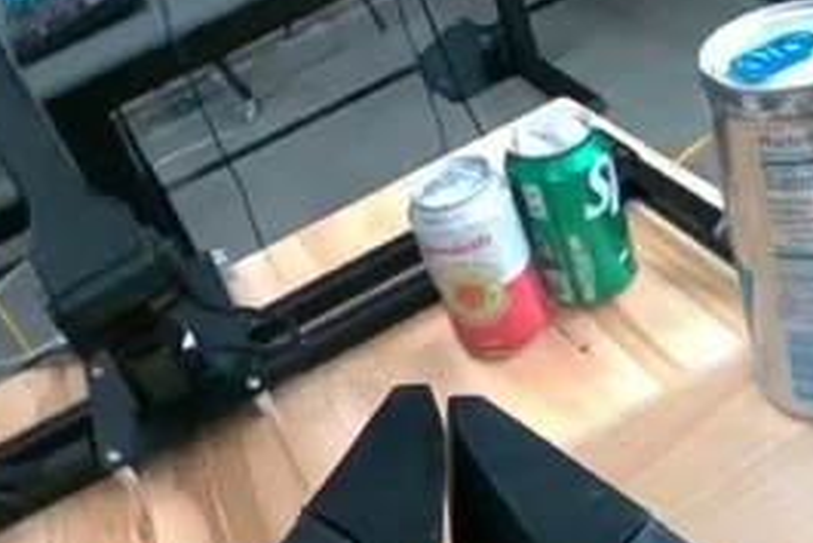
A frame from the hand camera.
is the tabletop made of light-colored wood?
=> Yes, it's a light wood surface.
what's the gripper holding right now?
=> nothing, it's empty
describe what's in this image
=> A black gripper points over a light wood table with a white-and-red can, a green can and a tall canister on it, next to black metal rails and a black robot arm part on the left.
What is the longest measurement of the green can near x=578, y=222?
=> 12.8 centimeters
Teleop here, how wide is the green can near x=578, y=222 so I can set the jaws?
=> 6.5 centimeters
